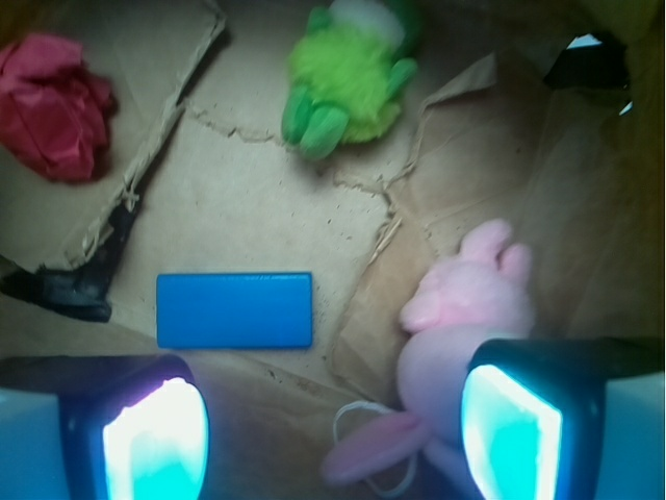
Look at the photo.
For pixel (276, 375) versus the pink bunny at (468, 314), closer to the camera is the pink bunny at (468, 314).
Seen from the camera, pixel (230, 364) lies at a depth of 14 centimeters.
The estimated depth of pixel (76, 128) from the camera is 13 centimeters.
